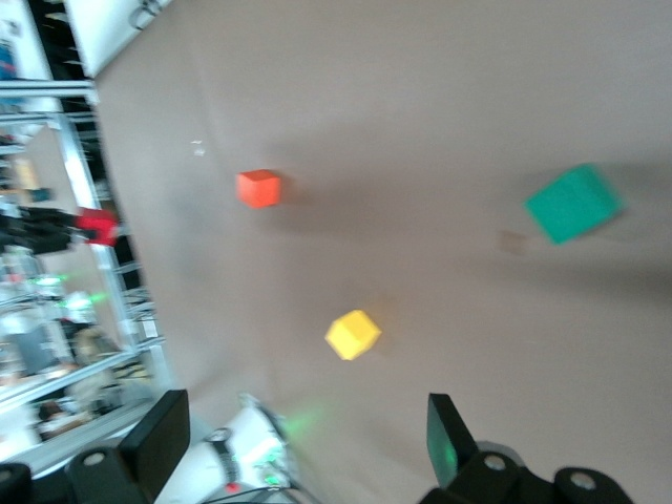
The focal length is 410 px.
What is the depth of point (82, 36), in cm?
124.2
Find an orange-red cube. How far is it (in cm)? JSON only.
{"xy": [259, 188], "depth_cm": 69.6}
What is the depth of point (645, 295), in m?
0.359
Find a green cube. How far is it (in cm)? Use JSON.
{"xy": [572, 205], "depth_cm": 33.4}
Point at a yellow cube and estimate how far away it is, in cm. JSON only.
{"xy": [354, 334], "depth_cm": 62.2}
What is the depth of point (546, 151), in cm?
38.2
